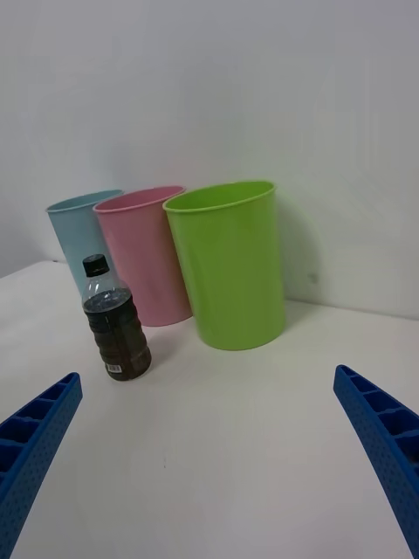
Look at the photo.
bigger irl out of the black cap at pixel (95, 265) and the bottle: the bottle
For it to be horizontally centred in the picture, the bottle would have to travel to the right.
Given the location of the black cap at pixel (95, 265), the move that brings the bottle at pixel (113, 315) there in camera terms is 2.0 cm left, 6.7 cm up and 1.0 cm back.
